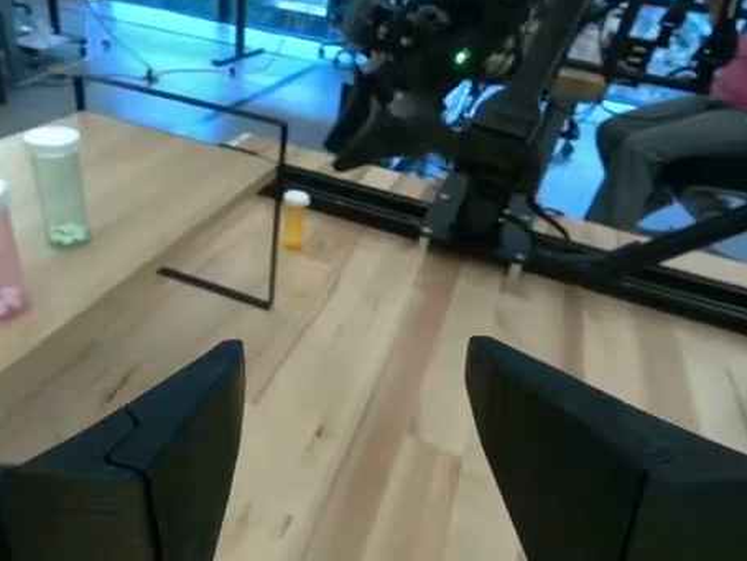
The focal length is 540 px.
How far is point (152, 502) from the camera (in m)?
0.06
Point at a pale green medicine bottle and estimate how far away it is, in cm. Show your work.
Location: (55, 142)
Opposite edges: (50, 128), (63, 247)
Span in pixels = sqrt((63 - 50)**2 + (247 - 128)**2) = 120 px
Physical span ~ 6.5 cm
Distance from the camera = focal length * physical span / span in pixels = 540 * 6.5 / 120 = 29.2 cm
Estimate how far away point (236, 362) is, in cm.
9.4
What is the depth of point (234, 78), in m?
3.79
